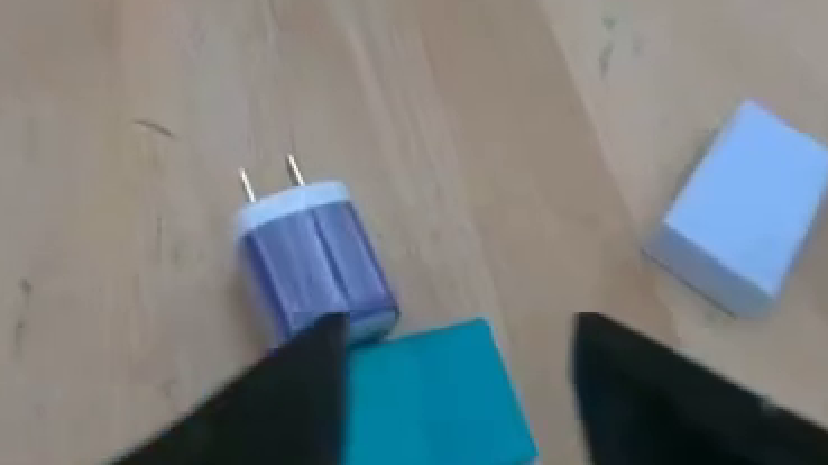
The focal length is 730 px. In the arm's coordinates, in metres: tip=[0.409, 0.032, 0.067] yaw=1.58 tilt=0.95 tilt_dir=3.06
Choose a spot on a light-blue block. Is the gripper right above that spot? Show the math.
Light-blue block: at (438, 434)
Where the gripper would land: (410, 446)
Gap right in the image ≈ 0.007 m
Gap up in the image ≈ 0.003 m
Image right, in the arm's axes = (cos(yaw), sin(yaw)) = (cos(1.58), sin(1.58)) = (-0.009, 1.000)
Image up, in the arm's axes = (-sin(yaw), cos(yaw)) = (-1.000, -0.009)
Move = gap right × image right + gap up × image up = 0.007 × (-0.009, 1.000) + 0.003 × (-1.000, -0.009) = (-0.003, 0.007) m
New position = tip + move = (0.409, 0.032) + (-0.003, 0.007) = (0.406, 0.039) m
Distance to move = √((-0.003)² + 0.007²) = 0.008 m
Lined up (within 0.02 m)? 0.008 < 0.02, so yes
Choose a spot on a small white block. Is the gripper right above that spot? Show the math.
Small white block: at (728, 243)
Where the gripper would land: (410, 446)
Gap right in the image ≈ 0.089 m
Gap up in the image ≈ 0.059 m
Image right, in the arm's axes = (cos(yaw), sin(yaw)) = (cos(1.58), sin(1.58)) = (-0.009, 1.000)
Image up, in the arm's axes = (-sin(yaw), cos(yaw)) = (-1.000, -0.009)
Move = gap right × image right + gap up × image up = 0.089 × (-0.009, 1.000) + 0.059 × (-1.000, -0.009) = (-0.060, 0.088) m
New position = tip + move = (0.409, 0.032) + (-0.060, 0.088) = (0.349, 0.120) m
Distance to move = √((-0.060)² + 0.088²) = 0.107 m
Lined up (within 0.02 m)? 0.107 ≥ 0.02, so no
